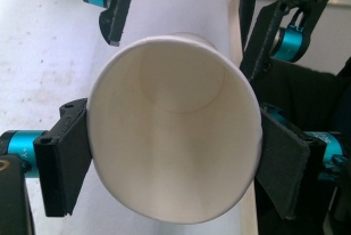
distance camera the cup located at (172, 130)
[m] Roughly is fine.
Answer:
0.15
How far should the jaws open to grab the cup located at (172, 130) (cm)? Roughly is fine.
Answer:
6
